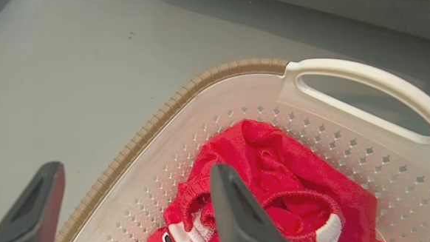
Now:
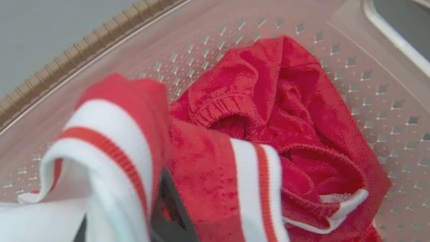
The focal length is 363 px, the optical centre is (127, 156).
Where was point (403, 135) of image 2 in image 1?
[368, 162]
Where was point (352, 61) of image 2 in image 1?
[307, 122]
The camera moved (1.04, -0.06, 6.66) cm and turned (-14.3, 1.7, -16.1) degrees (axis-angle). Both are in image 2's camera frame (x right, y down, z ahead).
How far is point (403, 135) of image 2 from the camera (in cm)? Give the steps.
Match in image 1: (368, 162)
Lens distortion: too large to triangulate
Depth by eye ≈ 22.9 cm
